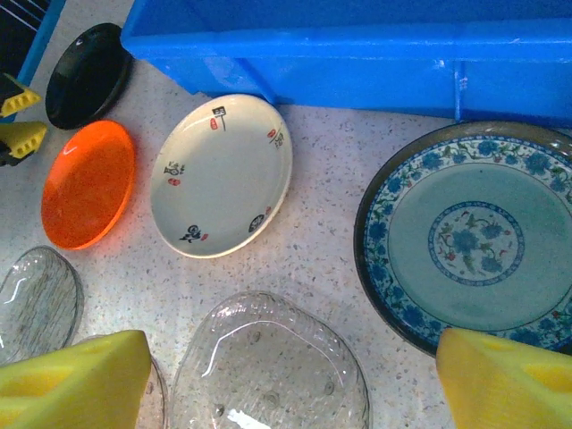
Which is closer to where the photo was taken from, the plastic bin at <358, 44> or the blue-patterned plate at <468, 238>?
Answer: the plastic bin
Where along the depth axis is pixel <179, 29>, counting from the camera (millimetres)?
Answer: 316 mm
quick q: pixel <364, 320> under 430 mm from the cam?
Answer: yep
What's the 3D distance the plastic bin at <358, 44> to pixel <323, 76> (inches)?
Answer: 2.5 in
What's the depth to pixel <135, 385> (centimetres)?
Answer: 8.7 cm
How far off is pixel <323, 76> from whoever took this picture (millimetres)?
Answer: 244 mm
